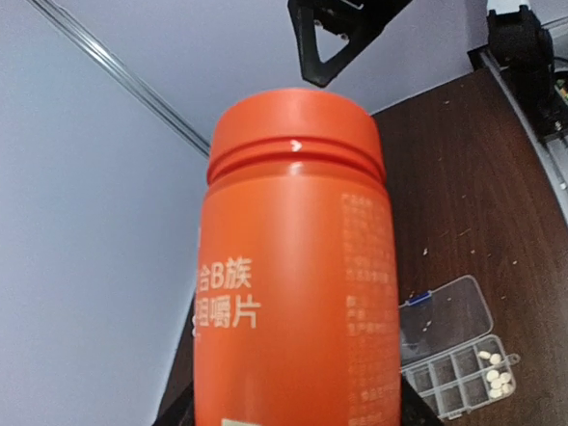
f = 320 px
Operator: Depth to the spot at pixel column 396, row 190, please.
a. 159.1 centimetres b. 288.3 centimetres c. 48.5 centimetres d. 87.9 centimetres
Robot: c.
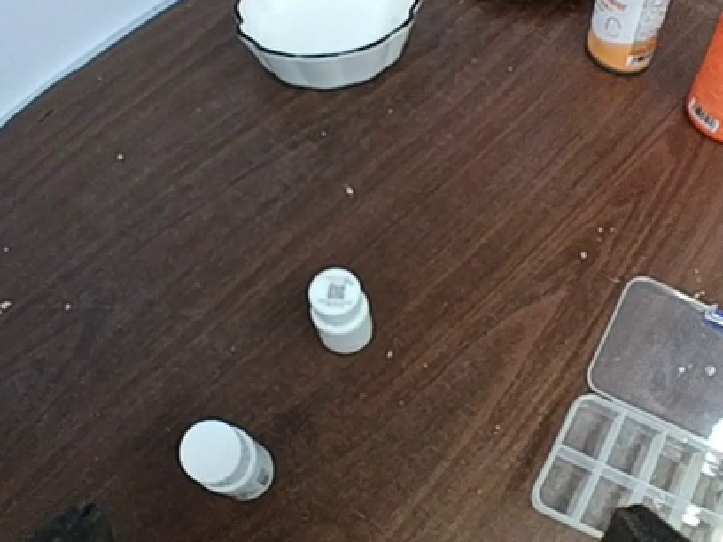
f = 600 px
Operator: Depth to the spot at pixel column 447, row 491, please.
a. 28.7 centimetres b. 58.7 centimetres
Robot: a.
